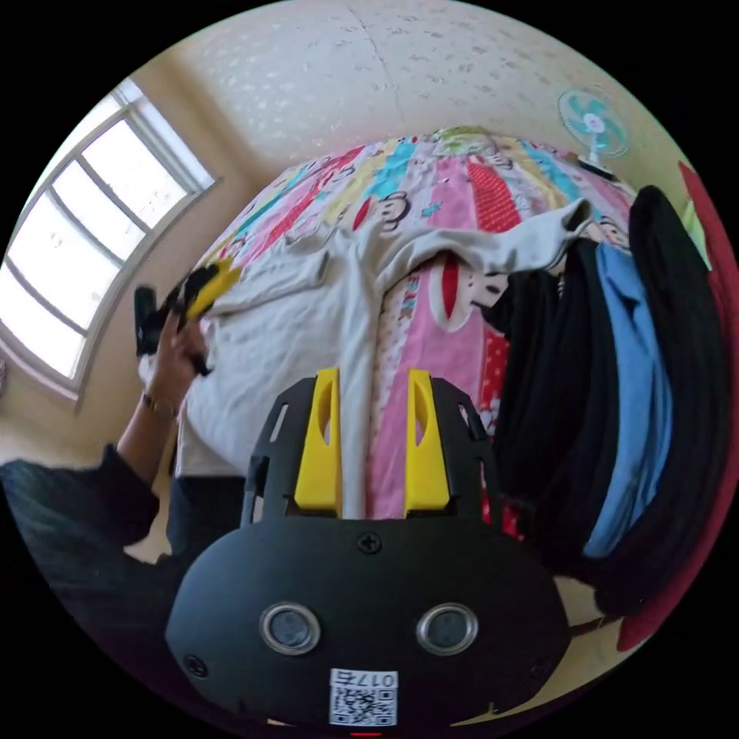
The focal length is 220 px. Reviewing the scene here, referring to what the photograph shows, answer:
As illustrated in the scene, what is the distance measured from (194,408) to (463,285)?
58.6cm

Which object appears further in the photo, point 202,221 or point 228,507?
point 202,221

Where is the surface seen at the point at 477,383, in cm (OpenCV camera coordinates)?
(13.4, 1.0, 24.6)

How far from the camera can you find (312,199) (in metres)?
0.634

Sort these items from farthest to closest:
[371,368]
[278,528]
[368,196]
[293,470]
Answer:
1. [368,196]
2. [371,368]
3. [293,470]
4. [278,528]

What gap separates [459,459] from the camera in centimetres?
7.0

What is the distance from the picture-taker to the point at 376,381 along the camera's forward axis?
0.296m

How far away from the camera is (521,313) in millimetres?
216

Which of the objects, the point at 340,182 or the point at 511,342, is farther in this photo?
the point at 340,182

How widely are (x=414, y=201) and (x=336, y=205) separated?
0.829 ft

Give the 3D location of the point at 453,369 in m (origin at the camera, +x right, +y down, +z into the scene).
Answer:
(0.108, -0.008, 0.262)

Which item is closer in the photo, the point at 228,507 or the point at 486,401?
the point at 486,401

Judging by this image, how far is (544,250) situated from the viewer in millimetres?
211

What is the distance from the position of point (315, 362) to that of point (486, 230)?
421 millimetres

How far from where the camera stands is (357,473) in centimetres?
24.4

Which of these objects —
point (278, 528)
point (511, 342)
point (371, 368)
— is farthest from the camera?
point (371, 368)

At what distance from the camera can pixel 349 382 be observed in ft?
0.988

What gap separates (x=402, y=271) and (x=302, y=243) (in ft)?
0.901

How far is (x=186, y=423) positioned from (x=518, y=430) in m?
0.604

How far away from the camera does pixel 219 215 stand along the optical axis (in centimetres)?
122.3

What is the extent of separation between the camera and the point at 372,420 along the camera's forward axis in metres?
0.273

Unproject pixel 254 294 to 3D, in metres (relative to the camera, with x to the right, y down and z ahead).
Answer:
(-0.273, -0.193, 0.449)

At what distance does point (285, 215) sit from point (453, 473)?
94.0 cm
